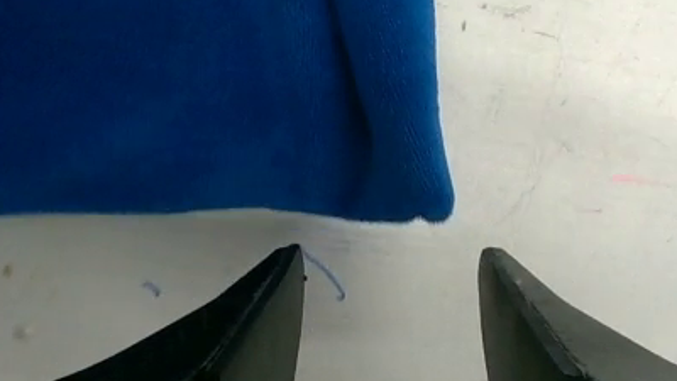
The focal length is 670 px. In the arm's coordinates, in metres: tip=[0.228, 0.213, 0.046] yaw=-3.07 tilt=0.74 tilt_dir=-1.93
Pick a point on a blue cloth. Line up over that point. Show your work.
Blue cloth: pixel (109, 17)
Going straight down, the gripper lands at: (339, 220)
Gap right in the picture ≈ -0.054 m
Gap up in the picture ≈ 0.054 m
Picture right, in the arm's axes = (cos(yaw), sin(yaw)) = (cos(-3.07), sin(-3.07)) = (-0.997, -0.072)
Picture up, in the arm's axes = (-sin(yaw), cos(yaw)) = (0.072, -0.997)
Move = gap right × picture right + gap up × picture up = -0.054 × (-0.997, -0.072) + 0.054 × (0.072, -0.997) = (0.058, -0.050) m
Goal = tip + move = (0.228, 0.213) + (0.058, -0.050) = (0.286, 0.163) m
Length of the move = √(0.058² + (-0.050)²) = 0.077 m
Lined up before the move (within 0.02 m)? 0.077 ≥ 0.02, so no
